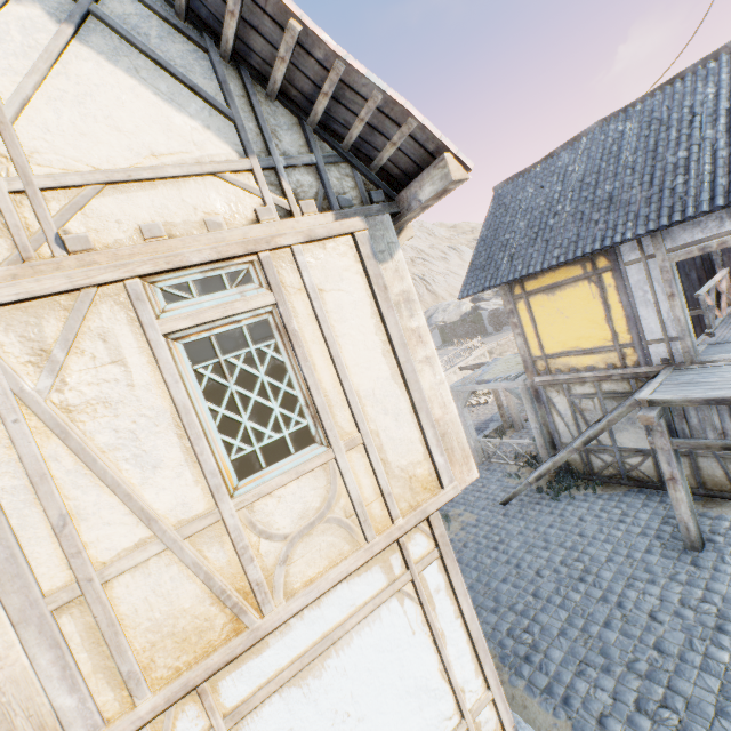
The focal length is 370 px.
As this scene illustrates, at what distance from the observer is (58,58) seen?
2.64m

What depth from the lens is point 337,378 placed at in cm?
336

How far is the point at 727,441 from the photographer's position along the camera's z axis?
593cm

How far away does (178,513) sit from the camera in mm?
2664

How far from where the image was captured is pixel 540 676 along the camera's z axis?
5.67 meters

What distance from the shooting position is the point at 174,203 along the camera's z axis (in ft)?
9.59

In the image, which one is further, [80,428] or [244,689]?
[244,689]

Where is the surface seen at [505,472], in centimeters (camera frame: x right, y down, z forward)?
(461, 352, 1203)

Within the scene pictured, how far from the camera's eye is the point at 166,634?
101 inches

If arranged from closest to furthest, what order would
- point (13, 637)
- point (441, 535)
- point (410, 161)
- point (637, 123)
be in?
point (13, 637) < point (410, 161) < point (441, 535) < point (637, 123)

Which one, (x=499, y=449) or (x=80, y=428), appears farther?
(x=499, y=449)

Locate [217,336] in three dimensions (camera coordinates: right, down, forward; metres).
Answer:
(-1.17, -0.23, 2.89)

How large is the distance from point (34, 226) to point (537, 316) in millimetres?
9888

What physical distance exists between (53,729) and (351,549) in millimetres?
2146

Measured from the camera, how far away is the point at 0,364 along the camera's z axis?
2254 millimetres

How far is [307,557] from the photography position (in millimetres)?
3082

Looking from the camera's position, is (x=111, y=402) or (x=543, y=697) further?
(x=543, y=697)

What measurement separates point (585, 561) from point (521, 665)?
2638 millimetres

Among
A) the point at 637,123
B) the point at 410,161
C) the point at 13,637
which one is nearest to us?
the point at 13,637

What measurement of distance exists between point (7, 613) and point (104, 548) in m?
0.53

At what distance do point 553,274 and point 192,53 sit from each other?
8479mm

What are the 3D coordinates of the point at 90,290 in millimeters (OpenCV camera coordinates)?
(-1882, -513, 2504)

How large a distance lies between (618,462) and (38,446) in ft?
36.4
